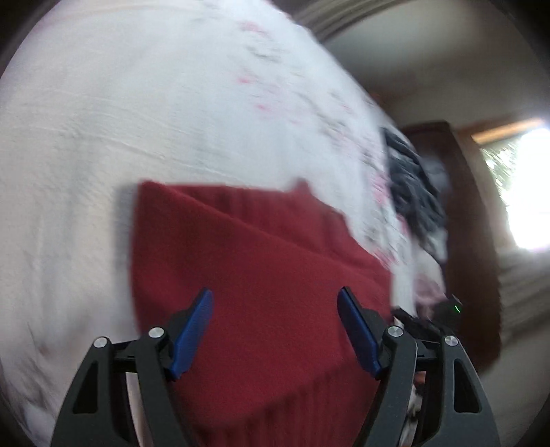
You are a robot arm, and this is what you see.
What's the distance to the dark red garment at pixel (248, 275) from the camera position? [cm] A rough figure will do. Measured from the camera, the dark red garment at pixel (248, 275) is 18 cm away.
Which of these is closer to the viewer: the point at (294, 272) or the point at (264, 105)? In the comparison between the point at (294, 272) and the point at (264, 105), the closer to the camera is the point at (294, 272).
what depth is the point at (421, 305) at
[cm] A rough figure will do. From the viewpoint of this photo, the point at (421, 305) is 65 cm away.
